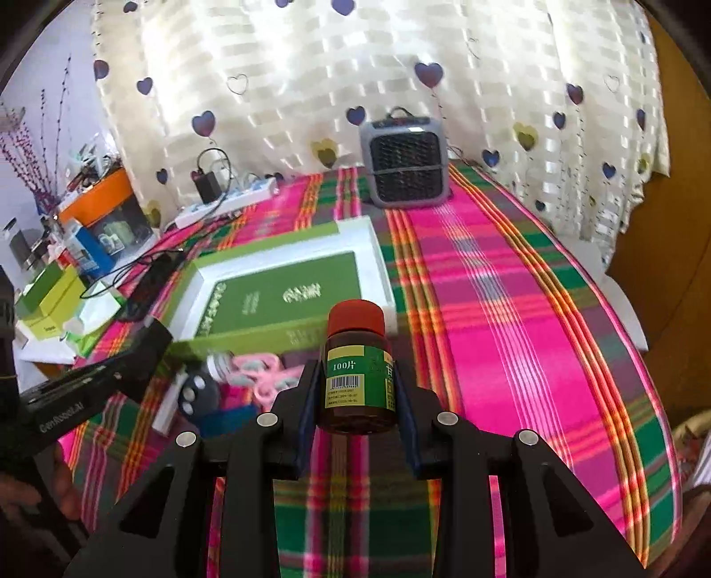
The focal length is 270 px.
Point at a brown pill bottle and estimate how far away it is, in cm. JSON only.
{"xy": [359, 390], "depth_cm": 9.5}
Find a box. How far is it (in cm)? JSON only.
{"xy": [230, 283], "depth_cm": 31.7}
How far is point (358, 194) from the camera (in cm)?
44.6
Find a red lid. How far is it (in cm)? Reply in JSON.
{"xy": [354, 314], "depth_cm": 12.1}
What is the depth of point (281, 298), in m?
0.279
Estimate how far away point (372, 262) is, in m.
0.296
